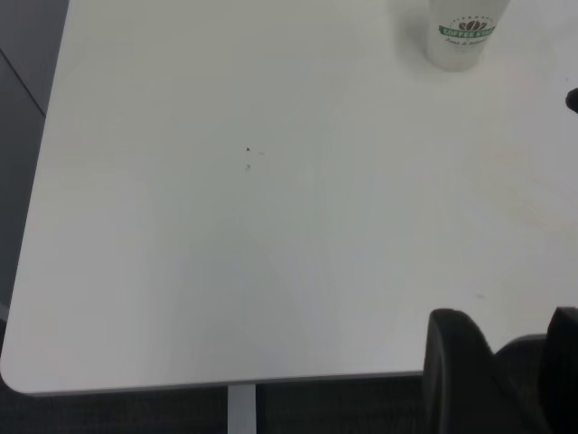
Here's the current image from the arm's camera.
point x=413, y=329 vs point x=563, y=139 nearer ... Point x=413, y=329
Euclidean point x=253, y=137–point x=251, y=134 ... 0.5 cm
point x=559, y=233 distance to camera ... 51.6 cm
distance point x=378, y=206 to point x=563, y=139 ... 20.1 cm
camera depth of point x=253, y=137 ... 57.9 cm
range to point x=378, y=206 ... 53.7 cm
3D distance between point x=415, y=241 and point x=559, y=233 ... 13.1 cm
